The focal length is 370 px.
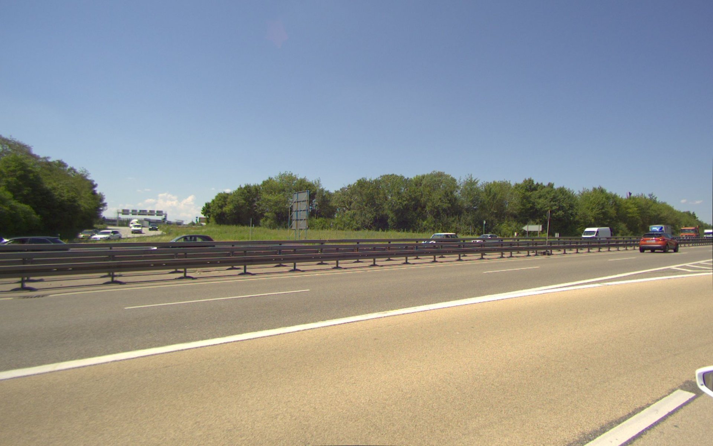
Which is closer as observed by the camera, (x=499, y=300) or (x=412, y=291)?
(x=499, y=300)

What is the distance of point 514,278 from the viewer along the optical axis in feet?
33.3

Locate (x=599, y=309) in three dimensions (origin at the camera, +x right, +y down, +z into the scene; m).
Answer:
(4.16, 1.39, 6.33)

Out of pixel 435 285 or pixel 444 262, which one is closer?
pixel 435 285

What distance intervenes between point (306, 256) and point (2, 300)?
8675mm

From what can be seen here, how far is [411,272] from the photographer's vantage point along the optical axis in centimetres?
1214

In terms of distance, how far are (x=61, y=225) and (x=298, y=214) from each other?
53.3 metres

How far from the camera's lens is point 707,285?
29.2 feet

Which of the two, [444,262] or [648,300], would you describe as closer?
[648,300]

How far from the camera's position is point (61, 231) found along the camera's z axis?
6005cm

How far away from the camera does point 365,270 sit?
13.4m

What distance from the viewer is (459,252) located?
21792 millimetres

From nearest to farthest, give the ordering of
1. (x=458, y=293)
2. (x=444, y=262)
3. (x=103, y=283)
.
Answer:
(x=458, y=293)
(x=103, y=283)
(x=444, y=262)

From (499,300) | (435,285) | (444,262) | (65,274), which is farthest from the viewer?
(444,262)

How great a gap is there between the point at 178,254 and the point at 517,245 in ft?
63.6

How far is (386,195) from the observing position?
258ft

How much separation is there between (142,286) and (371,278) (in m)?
6.26

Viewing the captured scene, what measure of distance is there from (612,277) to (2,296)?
15.4 m

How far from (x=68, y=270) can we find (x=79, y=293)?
2.00 meters

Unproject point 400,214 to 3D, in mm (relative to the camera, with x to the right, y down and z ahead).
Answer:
(8806, -2322, 78704)

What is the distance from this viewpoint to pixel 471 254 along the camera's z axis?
21.2 m

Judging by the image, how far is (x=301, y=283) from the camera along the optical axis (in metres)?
9.87

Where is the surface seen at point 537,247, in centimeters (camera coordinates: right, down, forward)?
(1252, 145, 2575)
